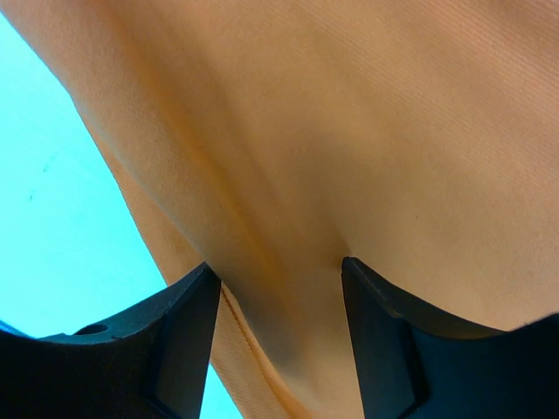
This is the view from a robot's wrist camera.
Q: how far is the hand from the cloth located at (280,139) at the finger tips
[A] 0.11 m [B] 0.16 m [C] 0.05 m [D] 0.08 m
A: C
